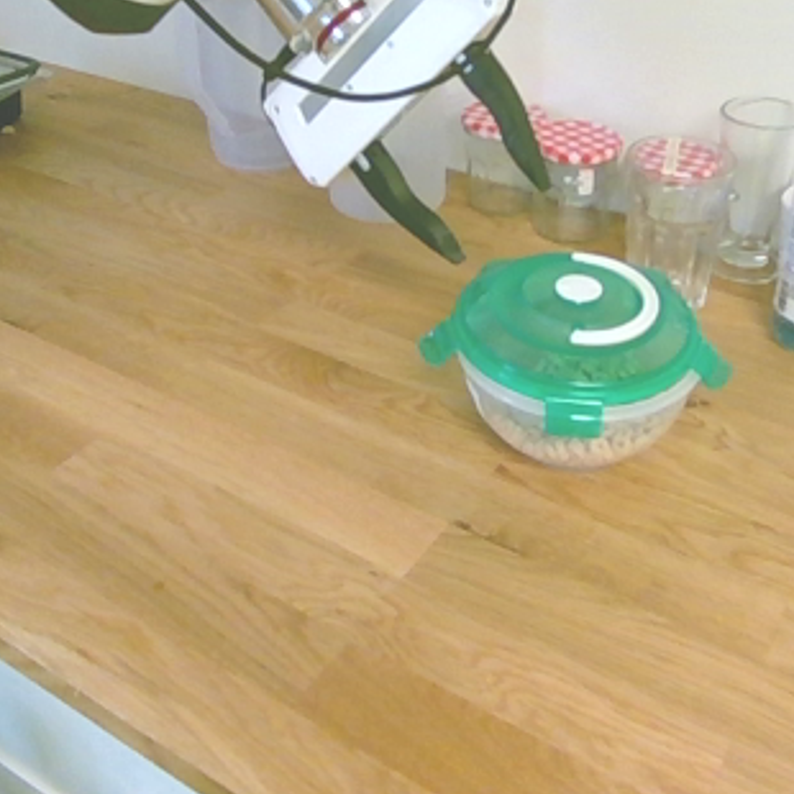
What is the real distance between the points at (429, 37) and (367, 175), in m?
0.11
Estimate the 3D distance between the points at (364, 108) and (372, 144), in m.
0.03
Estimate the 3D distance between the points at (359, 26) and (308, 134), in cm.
8.8
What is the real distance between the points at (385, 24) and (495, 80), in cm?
8.1
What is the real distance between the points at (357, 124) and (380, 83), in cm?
3.5
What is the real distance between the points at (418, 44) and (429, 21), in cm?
1.7
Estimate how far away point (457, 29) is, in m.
0.62
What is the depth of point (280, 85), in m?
0.70
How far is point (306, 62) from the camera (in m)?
0.69
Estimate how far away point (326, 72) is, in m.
0.68
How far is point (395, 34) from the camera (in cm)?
64.5
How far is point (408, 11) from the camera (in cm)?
63.6
